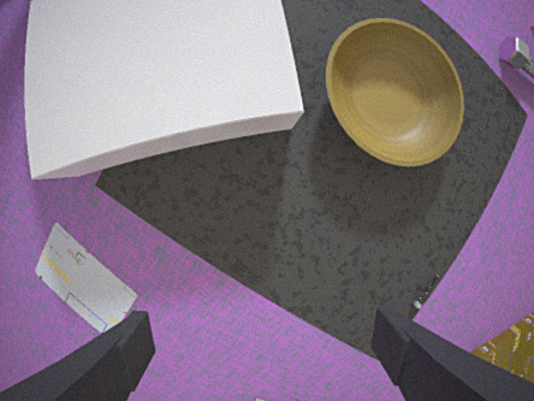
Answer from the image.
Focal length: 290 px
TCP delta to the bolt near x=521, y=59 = Right 0.209 meters, up 0.171 meters, forward 0.059 meters
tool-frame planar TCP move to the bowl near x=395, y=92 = Right 0.088 meters, up 0.121 meters
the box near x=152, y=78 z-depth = 0.116 meters
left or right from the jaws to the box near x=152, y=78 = Left
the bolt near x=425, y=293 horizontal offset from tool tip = Right 0.122 meters
